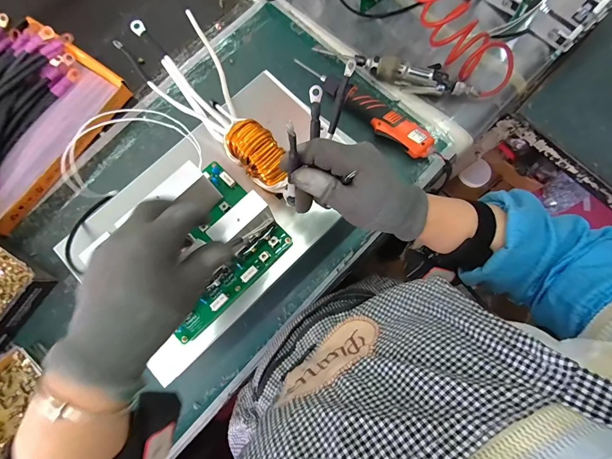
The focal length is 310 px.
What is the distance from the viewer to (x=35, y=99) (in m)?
0.584

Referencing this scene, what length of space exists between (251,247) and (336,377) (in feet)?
0.637

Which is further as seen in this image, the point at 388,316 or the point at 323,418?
the point at 388,316

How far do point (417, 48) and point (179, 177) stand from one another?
0.572 meters

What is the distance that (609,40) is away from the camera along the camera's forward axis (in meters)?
0.587

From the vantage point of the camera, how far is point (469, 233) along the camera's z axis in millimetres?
305

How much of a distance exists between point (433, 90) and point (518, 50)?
0.226 m

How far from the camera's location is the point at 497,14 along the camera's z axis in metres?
0.625

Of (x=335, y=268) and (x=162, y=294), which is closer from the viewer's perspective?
(x=162, y=294)

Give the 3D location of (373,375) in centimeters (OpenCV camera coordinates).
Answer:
(5.0, 10.8, 22.9)

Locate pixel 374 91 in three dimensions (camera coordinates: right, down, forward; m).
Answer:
(0.133, -0.268, 0.600)

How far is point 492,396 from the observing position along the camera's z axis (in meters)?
0.185

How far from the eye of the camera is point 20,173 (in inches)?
22.15

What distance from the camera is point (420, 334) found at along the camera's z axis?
241 mm

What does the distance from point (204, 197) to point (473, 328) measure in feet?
1.010

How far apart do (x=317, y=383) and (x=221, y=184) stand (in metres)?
0.289

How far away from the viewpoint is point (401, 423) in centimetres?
18.8

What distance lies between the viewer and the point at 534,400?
176 mm

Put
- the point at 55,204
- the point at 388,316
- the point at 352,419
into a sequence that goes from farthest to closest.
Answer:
the point at 55,204 > the point at 388,316 > the point at 352,419

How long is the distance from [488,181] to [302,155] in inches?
35.76

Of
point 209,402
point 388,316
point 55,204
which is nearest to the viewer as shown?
point 388,316

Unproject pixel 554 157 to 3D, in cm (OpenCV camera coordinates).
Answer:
(48.0, -13.8, 59.5)

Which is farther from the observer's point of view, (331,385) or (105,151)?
(105,151)
